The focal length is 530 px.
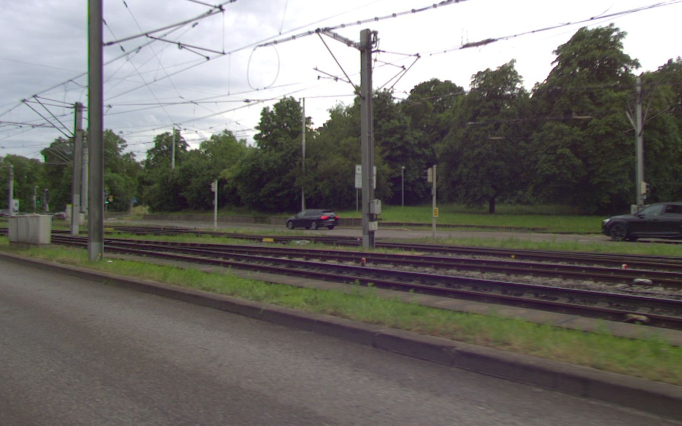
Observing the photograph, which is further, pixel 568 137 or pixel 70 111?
pixel 568 137

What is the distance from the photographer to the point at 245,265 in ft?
43.7

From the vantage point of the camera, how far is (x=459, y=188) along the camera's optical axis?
4030cm

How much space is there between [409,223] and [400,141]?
1913 centimetres

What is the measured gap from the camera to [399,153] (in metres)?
53.2

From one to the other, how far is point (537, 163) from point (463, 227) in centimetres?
839

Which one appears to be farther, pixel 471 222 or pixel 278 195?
pixel 278 195

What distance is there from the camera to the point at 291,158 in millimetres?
47457

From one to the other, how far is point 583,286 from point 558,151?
30.1 meters

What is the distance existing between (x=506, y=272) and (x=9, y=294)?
31.6 feet

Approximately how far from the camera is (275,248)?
816 inches

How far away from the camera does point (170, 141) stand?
255ft

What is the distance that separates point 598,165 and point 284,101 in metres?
38.2

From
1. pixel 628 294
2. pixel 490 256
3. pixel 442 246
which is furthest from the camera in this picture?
pixel 442 246

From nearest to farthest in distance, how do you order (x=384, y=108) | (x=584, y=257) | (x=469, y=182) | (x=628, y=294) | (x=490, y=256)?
1. (x=628, y=294)
2. (x=584, y=257)
3. (x=490, y=256)
4. (x=469, y=182)
5. (x=384, y=108)

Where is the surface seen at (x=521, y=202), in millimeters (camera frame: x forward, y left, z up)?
(53985, -18957, 1077)

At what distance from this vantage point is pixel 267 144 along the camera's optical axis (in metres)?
61.5

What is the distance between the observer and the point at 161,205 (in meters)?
64.1

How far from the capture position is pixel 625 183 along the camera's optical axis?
119 feet

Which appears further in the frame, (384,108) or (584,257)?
(384,108)

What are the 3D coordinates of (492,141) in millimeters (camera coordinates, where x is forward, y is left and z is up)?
(38881, -11380, 5242)

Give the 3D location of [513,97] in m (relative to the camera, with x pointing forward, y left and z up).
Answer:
(40.65, -13.69, 8.92)

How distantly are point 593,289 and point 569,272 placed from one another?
7.05ft
